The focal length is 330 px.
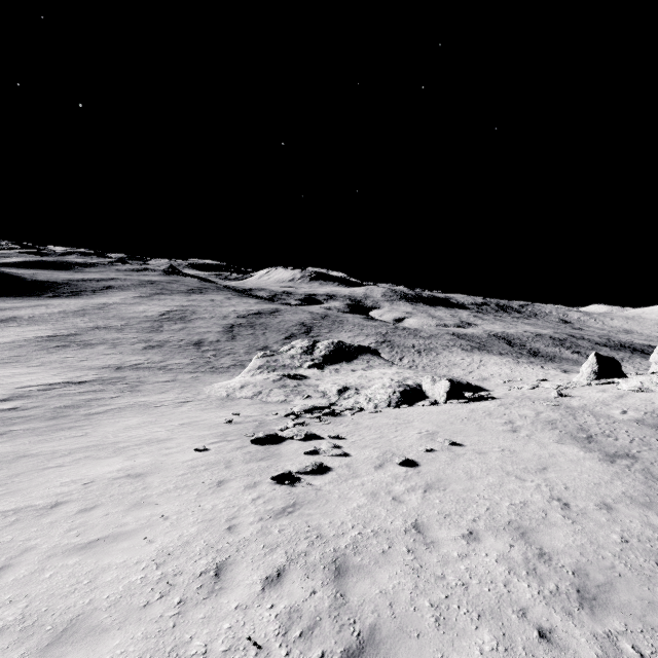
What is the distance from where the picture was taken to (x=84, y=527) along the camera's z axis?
7570 millimetres

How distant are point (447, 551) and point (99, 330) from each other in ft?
238

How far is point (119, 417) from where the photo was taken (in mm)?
19672

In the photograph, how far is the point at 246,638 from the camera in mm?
4453

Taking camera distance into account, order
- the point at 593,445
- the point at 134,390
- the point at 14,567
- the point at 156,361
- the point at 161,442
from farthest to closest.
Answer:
the point at 156,361 > the point at 134,390 > the point at 161,442 > the point at 593,445 > the point at 14,567

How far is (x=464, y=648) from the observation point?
14.5 ft

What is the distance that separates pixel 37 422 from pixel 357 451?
18.1m

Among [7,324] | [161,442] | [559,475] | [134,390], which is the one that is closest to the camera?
[559,475]

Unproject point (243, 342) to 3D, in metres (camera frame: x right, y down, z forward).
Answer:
(-16.57, 2.68, 63.50)

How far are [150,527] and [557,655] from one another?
7.75m

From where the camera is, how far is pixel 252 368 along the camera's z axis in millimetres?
41594

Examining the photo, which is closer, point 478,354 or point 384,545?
point 384,545

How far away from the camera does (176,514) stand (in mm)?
8078

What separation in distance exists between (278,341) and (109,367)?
107 feet

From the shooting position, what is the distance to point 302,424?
18.3 meters

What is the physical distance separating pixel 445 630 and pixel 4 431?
21.2 meters

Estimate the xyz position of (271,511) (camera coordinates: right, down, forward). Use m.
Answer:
(-1.41, 4.50, 8.11)

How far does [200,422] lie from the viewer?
19.1m

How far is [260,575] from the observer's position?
5.82m

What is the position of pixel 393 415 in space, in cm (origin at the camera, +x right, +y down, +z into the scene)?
(397, 536, 2031)

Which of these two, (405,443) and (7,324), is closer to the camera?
(405,443)

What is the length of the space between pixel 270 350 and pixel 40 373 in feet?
109

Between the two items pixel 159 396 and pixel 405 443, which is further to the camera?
pixel 159 396
